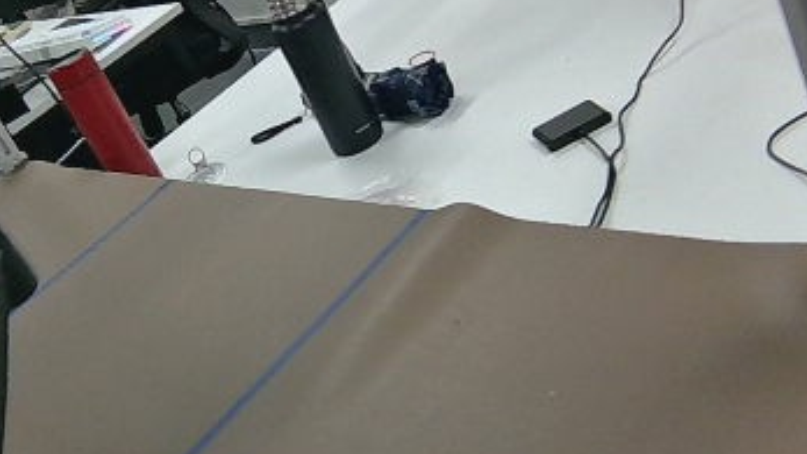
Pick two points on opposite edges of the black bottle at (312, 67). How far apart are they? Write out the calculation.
Real size ≈ 6.6 cm
Endpoints: (295, 76), (345, 51)
Apparent size = √((345 - 295)² + (76 - 51)²) = 56 px
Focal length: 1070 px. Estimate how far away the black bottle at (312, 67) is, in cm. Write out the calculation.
Depth = focal length × real size / apparent size = 1070 × 6.6 / 56 = 126.1 cm
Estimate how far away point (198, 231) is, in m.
1.042
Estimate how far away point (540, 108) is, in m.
1.175
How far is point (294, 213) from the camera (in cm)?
98.2
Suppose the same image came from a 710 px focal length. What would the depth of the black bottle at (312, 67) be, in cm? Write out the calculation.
Depth = focal length × real size / apparent size = 710 × 6.6 / 56 = 83.7 cm
